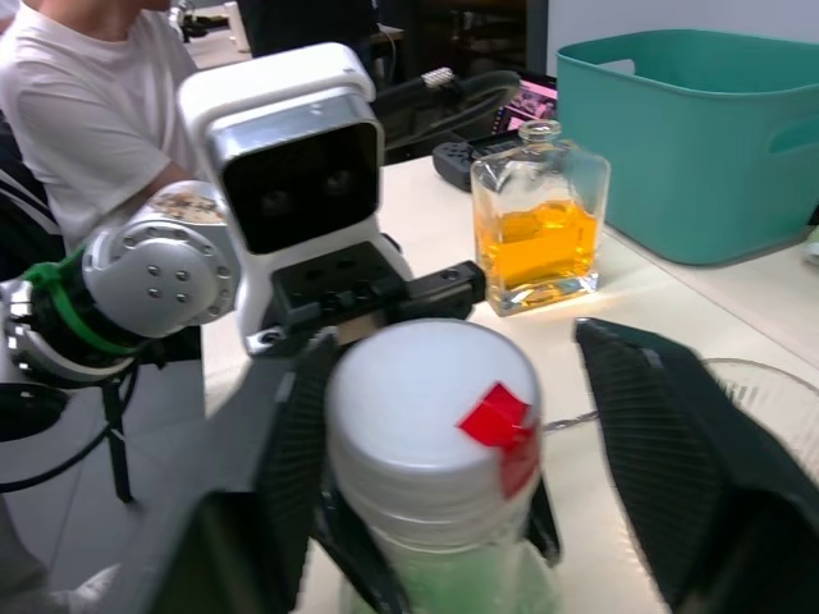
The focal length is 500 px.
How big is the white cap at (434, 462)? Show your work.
Real size ≈ 4.4 cm
Opposite edges: (434, 320), (434, 544)
Apparent size = 544 - 320 = 224 px
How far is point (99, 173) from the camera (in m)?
0.829
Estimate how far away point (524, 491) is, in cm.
9.2
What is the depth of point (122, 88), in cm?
85.2
